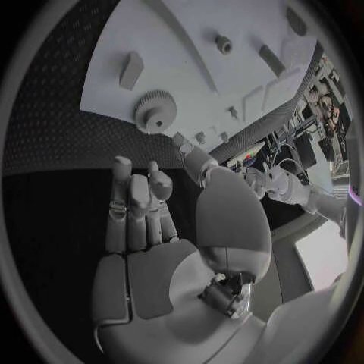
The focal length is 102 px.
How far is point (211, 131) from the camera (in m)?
0.25
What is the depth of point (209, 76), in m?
0.10
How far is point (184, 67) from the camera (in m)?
0.09
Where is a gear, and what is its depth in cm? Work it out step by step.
Pixel: (154, 112)
Edge pixels: (155, 91), (155, 133)
Size in pixels = 133 - 91 = 42 px
Actual size ≈ 4.8 cm
Depth = focal length * actual size / size in pixels = 102 * 4.8 / 42 = 11.7 cm
